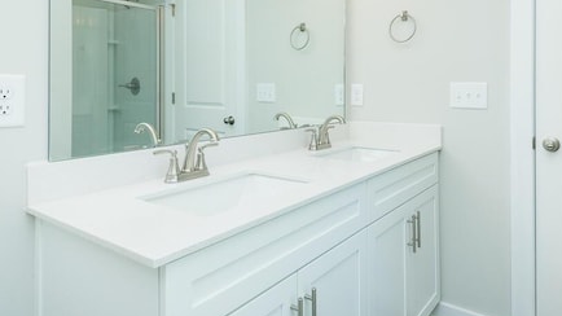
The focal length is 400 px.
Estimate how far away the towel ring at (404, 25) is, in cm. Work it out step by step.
Opposite edges: (403, 10), (403, 44)
Physical span ≈ 17.0 cm
Span in pixels = 44 - 10 = 34 px
Depth = focal length · physical span / span in pixels = 400 · 17.0 / 34 = 200.0 cm
